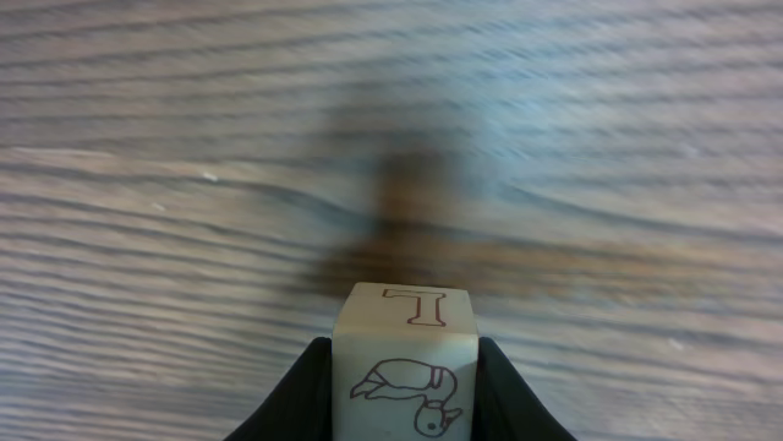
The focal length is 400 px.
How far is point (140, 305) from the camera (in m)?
0.124
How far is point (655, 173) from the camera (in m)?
0.110
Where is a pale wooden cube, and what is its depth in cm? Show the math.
Location: (406, 335)
Endpoints: (333, 361), (476, 361)
Size in pixels = 476 - 333 = 143 px
Real size ≈ 2.9 cm
Distance = focal length × real size / size in pixels = 400 × 2.9 / 143 = 8.1 cm
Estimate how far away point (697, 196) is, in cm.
11.0
